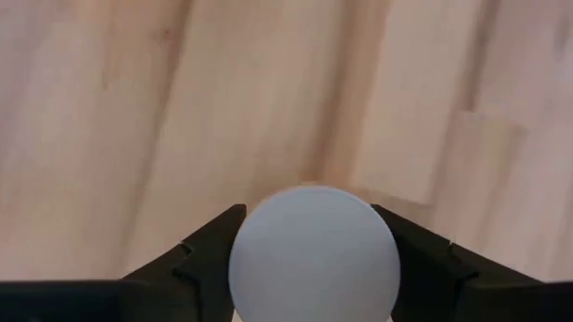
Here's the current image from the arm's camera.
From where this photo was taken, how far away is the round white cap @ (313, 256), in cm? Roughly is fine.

approx. 8 cm

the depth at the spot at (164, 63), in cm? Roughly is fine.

approx. 14 cm

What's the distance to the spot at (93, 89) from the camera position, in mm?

approx. 142 mm

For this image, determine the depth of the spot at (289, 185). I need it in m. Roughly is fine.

approx. 0.15 m

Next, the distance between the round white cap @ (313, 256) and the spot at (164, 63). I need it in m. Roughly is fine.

approx. 0.12 m

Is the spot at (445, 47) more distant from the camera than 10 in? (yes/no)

no

